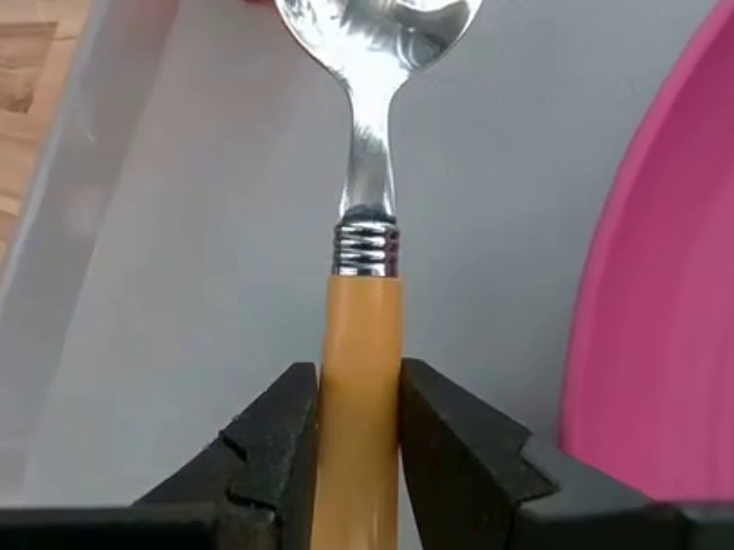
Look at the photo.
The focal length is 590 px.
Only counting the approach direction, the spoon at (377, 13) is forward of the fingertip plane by 0.8 inches.
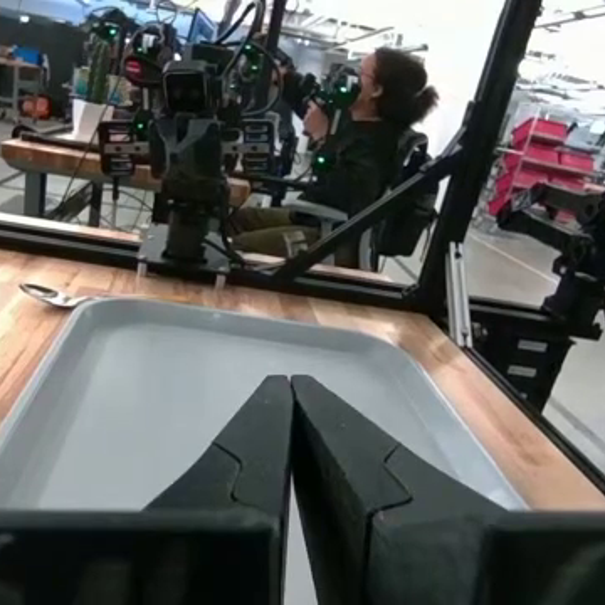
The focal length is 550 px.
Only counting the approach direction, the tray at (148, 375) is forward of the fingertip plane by 13.4 inches.
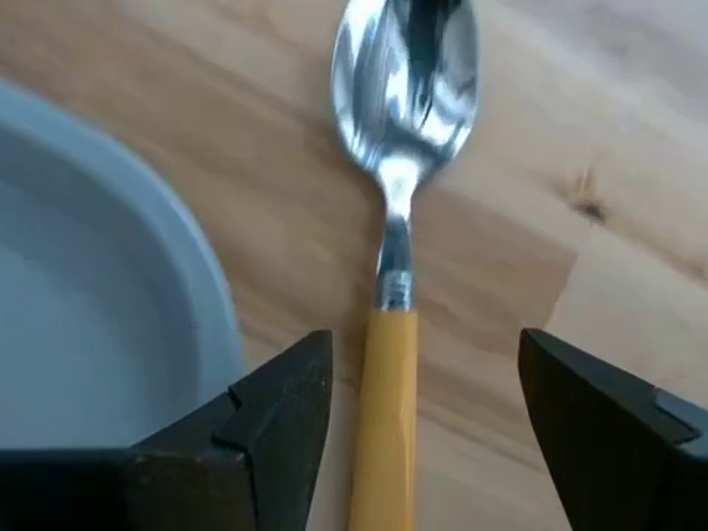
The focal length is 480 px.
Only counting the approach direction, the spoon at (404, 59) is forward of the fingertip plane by 1.9 inches.
